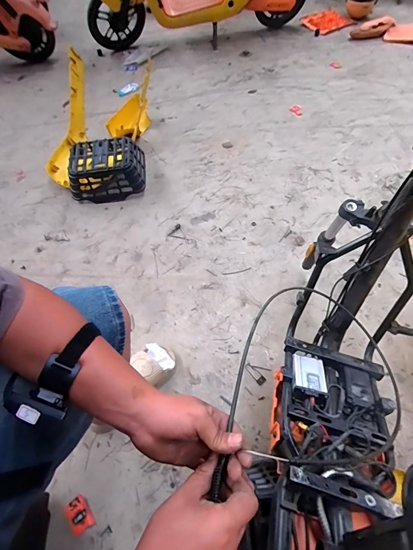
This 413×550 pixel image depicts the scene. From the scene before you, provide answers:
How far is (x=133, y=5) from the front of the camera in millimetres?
2023

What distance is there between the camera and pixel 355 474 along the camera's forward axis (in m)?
0.52

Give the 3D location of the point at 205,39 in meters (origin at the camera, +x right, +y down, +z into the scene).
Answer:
(-0.010, -1.730, 2.187)

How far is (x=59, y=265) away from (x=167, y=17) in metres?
1.89

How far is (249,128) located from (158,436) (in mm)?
1576

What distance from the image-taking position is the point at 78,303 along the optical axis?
16.80 inches

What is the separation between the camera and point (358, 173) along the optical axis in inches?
52.68

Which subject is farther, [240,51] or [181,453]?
[240,51]

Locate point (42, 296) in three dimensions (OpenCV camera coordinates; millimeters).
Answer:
(-198, 26, 360)

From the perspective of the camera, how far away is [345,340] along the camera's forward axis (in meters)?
0.91

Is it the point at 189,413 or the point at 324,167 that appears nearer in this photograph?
the point at 189,413

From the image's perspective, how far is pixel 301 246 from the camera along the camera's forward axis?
3.663 ft

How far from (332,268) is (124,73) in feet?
5.69

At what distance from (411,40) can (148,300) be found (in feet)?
8.39

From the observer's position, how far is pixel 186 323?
37.46 inches

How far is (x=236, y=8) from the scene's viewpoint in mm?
2128

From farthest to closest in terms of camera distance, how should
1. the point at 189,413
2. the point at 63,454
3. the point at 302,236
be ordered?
1. the point at 302,236
2. the point at 63,454
3. the point at 189,413

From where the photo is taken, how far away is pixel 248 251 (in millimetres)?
1122

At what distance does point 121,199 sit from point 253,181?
1.901 feet

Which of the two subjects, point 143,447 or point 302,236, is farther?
point 302,236

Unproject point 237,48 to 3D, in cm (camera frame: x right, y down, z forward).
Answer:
(21.7, -159.8, 210.3)

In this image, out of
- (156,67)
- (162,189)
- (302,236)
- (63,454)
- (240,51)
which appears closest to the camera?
(63,454)

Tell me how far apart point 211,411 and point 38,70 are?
2123 mm
